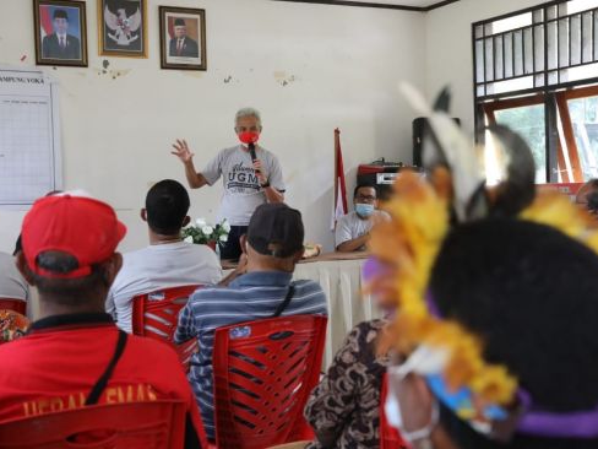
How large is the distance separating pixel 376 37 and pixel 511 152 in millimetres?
6291

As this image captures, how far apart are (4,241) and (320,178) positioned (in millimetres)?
2768

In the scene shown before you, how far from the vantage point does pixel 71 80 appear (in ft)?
18.0

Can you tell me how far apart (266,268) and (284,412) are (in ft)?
1.45

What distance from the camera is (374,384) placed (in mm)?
1453

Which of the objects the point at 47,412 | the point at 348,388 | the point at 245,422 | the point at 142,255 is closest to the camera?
the point at 47,412

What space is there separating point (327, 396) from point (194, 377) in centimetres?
73

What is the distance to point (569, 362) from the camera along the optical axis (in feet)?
2.04

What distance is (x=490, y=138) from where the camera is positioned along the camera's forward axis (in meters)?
0.79

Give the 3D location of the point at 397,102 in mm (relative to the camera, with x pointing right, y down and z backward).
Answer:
(954, -1181, -6911)

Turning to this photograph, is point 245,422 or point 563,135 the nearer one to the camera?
point 245,422

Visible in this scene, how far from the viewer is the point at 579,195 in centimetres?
360

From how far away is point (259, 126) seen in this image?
195 inches

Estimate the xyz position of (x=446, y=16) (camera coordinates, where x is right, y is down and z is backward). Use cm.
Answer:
(141, -198, -683)

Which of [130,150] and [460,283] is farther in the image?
[130,150]

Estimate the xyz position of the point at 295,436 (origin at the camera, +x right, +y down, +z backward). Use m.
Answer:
(-0.01, 0.64, -2.15)

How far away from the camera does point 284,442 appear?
2.09m

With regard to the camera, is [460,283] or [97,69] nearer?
[460,283]

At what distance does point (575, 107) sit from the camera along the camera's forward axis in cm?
585

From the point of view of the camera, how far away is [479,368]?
0.62 m

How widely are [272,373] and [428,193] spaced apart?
4.58 feet

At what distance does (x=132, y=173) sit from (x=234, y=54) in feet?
4.48

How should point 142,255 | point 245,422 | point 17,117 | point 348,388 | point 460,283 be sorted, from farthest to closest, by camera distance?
point 17,117 > point 142,255 > point 245,422 > point 348,388 > point 460,283
